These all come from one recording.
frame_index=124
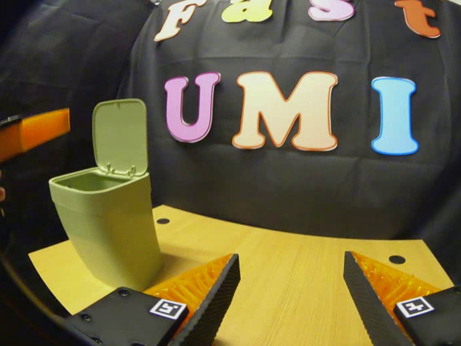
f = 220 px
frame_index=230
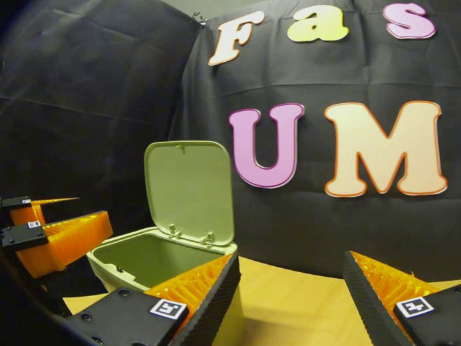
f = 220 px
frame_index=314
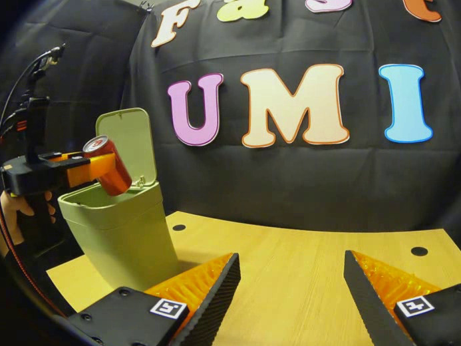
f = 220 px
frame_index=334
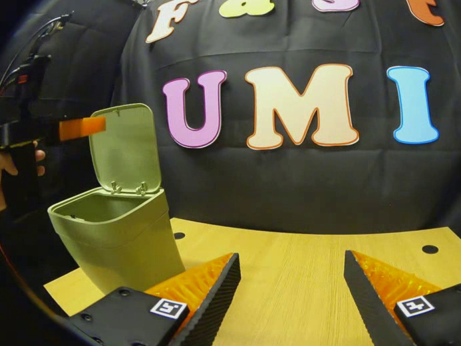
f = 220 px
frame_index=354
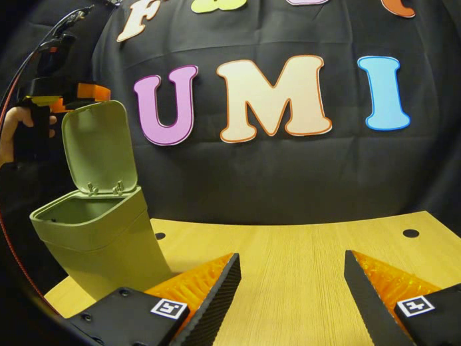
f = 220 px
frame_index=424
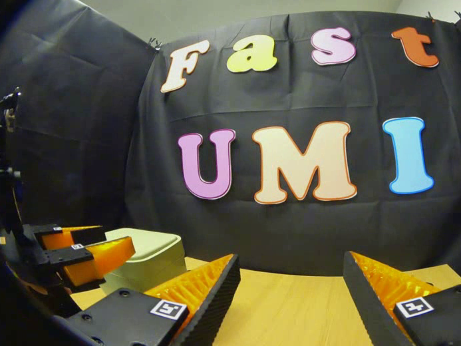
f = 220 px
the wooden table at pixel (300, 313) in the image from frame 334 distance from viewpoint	13.1 inches
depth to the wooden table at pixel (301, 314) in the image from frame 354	12.3 inches
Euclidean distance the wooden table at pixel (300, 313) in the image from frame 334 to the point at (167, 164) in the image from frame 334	29.3 inches
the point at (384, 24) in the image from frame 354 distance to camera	17.1 inches
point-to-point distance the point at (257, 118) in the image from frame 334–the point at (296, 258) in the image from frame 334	19.8 inches
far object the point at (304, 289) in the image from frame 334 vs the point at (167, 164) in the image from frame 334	the point at (167, 164) in the image from frame 334
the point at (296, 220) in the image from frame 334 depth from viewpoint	26.9 inches
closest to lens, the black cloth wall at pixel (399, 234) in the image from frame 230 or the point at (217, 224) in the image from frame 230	the point at (217, 224) in the image from frame 230
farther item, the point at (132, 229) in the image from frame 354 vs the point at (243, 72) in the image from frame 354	the point at (243, 72) in the image from frame 354
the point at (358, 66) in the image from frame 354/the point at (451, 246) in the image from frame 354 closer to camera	the point at (451, 246) in the image from frame 354
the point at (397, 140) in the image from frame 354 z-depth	20.5 inches
